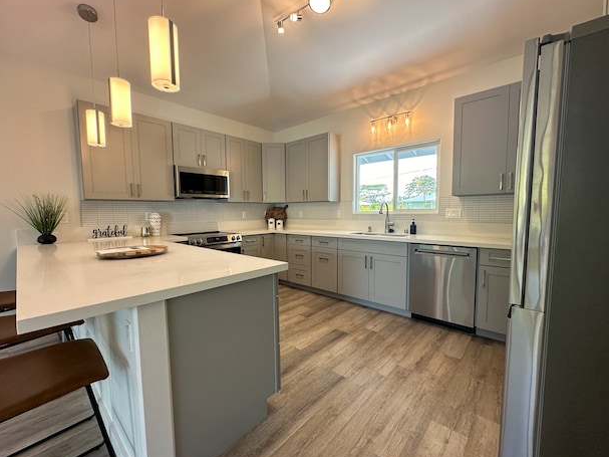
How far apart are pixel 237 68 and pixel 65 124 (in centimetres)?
195

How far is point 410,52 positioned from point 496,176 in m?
1.47

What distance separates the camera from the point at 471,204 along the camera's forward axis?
2.84 m

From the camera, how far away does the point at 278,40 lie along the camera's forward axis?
2.62 m

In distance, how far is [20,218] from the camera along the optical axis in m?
2.55

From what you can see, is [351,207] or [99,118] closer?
[99,118]

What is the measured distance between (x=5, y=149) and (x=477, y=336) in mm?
4867

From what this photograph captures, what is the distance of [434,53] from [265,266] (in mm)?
2732

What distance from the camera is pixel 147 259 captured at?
5.16ft

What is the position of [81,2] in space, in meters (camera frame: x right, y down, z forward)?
(-1.74, -1.76, 2.01)

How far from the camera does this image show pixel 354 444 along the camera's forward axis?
4.33 ft

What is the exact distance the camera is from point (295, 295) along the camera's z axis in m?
3.68

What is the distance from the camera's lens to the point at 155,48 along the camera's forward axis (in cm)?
118

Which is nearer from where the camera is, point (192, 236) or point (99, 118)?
point (99, 118)

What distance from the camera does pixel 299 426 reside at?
1433mm

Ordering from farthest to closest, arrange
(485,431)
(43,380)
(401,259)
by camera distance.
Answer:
1. (401,259)
2. (485,431)
3. (43,380)

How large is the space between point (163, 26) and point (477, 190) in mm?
2812

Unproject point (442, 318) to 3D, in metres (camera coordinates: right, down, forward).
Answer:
(1.41, 0.92, 2.59)

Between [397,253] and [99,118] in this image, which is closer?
[99,118]

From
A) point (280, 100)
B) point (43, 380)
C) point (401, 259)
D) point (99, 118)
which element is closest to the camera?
point (43, 380)

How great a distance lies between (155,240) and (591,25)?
3391 mm

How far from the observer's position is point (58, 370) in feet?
3.18

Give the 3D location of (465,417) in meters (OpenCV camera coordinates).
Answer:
(0.94, 1.10, 1.49)
